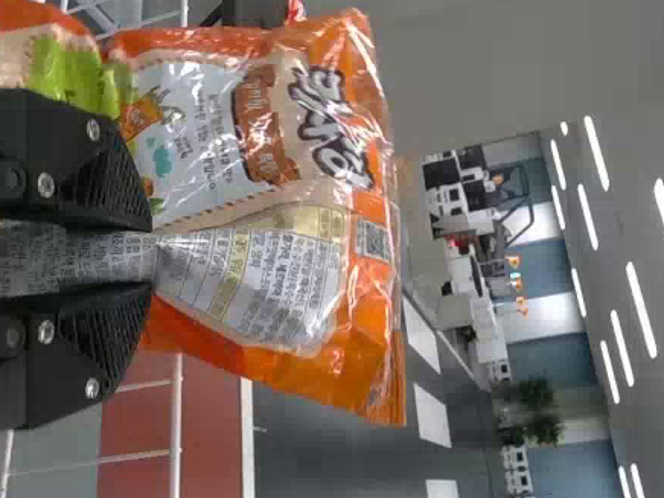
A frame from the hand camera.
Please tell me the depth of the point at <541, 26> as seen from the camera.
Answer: 187 cm.
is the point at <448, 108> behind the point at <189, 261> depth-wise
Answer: Yes.
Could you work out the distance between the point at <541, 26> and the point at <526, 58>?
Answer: 13 cm.
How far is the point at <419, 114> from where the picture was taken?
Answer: 222 cm.
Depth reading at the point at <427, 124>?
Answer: 227 cm.
